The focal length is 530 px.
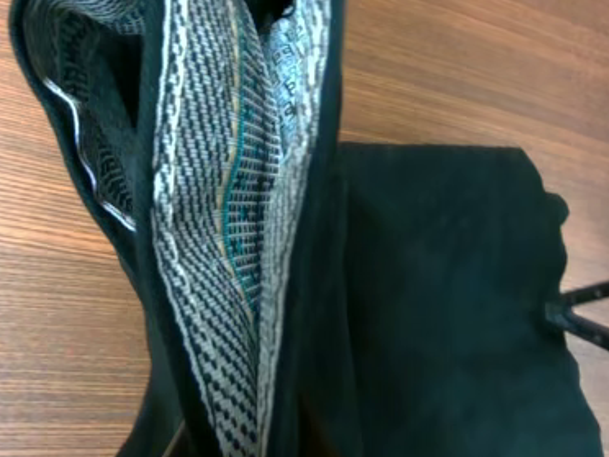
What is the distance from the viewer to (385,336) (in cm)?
34.1

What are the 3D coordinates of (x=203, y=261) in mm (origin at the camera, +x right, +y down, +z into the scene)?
(-16, 5, 82)

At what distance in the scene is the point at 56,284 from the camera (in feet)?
0.889

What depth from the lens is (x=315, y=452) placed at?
0.066 meters

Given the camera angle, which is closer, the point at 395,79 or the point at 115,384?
the point at 115,384

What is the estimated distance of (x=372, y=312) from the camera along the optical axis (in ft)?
1.112

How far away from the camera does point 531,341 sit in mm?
388

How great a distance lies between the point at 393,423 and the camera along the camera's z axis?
1.106 ft

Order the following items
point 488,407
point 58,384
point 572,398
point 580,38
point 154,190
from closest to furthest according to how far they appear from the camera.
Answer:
point 154,190
point 58,384
point 488,407
point 572,398
point 580,38

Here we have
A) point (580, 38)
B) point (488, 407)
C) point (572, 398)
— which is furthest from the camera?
point (580, 38)

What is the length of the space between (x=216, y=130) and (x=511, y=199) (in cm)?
34.9

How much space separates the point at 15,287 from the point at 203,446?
0.239 metres

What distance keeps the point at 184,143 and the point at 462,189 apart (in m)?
0.323

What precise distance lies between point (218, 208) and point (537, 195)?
0.369m

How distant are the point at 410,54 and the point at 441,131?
5.8cm

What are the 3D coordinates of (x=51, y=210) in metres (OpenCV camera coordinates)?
(-0.136, -0.010, 0.274)

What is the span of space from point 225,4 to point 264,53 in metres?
0.015

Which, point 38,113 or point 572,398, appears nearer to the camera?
point 38,113

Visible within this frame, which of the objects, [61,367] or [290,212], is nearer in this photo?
[290,212]

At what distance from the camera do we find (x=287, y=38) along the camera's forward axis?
93 millimetres

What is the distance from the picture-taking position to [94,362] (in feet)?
0.903

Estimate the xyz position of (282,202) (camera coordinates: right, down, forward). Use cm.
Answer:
(-0.4, -0.5, 9.1)

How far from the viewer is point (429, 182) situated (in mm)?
367
